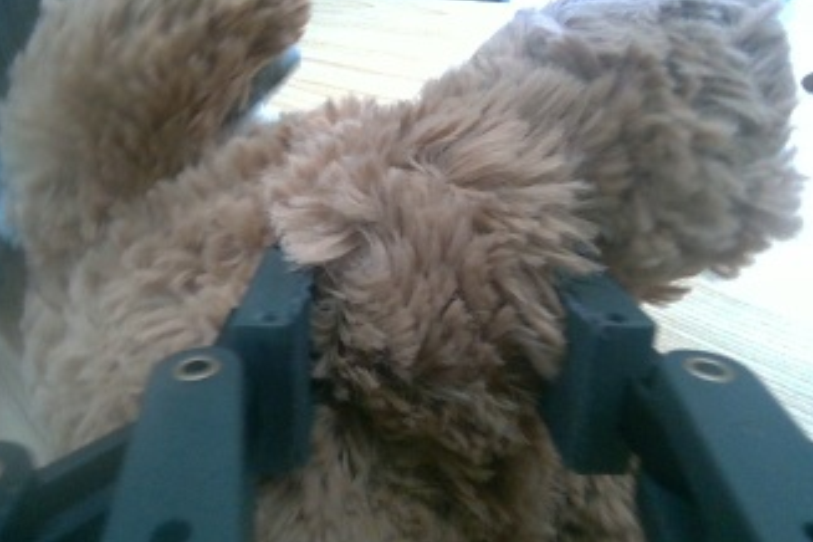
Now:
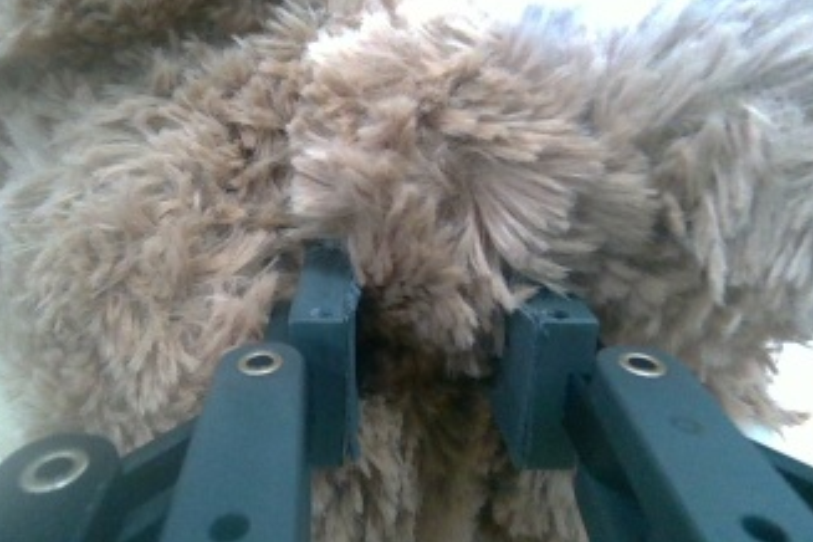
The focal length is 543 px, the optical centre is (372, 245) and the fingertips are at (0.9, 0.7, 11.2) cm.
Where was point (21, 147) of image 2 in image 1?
[76, 305]
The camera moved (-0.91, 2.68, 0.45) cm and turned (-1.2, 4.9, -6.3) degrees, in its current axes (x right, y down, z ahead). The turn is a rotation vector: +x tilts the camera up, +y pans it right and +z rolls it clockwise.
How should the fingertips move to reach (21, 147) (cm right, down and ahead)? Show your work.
Same point in image 1: (76, 305)
Lens distortion: small
With the camera's turn undone = (76, 305) rotated by (1.2, -4.9, 6.3) degrees = (9, 259)
Shift in y = 259 - 147 = 112 px
Pixels from centre = 259 - 245 = 14 px
Depth = (focal length * move down - pixels from centre * move ahead) / shift = (543 * 2.68 - 14 * 0.45) / 112 = (1455.24 - 6.3) / 112 = 1448.94 / 112 = 12.9 cm
Right of the camera = (x - centre x) * depth / focal length = (21 - 372) * 12.9 / 543 = -8.3 cm
Down from the camera = (y - centre y) * depth / focal length = (147 - 245) * 12.9 / 543 = -2.3 cm
Offset = (right, down, depth) - fingertips = (-8.3, -2.3, 12.9) - (0.9, 0.7, 11.2) = (-9.2, -3.0, 1.7) cm
Between the fingers? no
